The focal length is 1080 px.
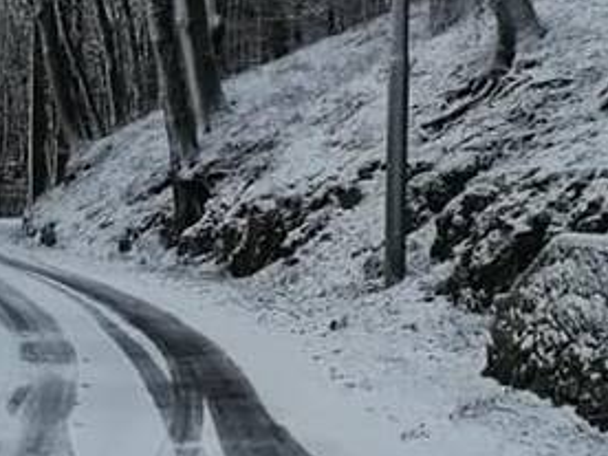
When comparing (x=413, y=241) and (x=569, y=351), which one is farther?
(x=413, y=241)

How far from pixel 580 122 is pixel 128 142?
56.4 ft

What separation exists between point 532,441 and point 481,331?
3.20 meters

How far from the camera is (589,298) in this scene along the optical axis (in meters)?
7.42

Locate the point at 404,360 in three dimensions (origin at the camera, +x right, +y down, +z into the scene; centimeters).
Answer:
(87, 117, 993)

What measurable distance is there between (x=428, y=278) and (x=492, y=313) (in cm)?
175

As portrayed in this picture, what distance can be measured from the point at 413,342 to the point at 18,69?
134 feet

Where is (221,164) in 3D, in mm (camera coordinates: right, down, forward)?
(-1487, -1149, 19464)

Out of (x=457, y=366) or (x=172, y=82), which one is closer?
(x=457, y=366)

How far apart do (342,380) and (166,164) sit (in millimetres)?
15240

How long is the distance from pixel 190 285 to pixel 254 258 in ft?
3.39

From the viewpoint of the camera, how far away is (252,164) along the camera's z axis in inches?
747

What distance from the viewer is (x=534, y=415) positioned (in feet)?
25.0

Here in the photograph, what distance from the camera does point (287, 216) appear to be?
52.7ft

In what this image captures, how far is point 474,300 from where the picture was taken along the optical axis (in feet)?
35.5

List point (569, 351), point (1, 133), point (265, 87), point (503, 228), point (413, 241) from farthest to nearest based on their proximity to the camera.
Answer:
point (1, 133)
point (265, 87)
point (413, 241)
point (503, 228)
point (569, 351)

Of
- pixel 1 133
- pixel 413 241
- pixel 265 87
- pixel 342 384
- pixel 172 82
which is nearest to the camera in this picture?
pixel 342 384

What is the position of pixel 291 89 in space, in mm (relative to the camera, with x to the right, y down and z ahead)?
(-253, -2812, 22019)

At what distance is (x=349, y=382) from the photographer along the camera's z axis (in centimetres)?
918

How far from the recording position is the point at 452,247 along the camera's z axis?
12.1 metres

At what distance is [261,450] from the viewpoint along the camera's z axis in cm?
692

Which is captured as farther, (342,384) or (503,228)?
(503,228)

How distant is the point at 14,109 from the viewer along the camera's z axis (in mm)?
52367
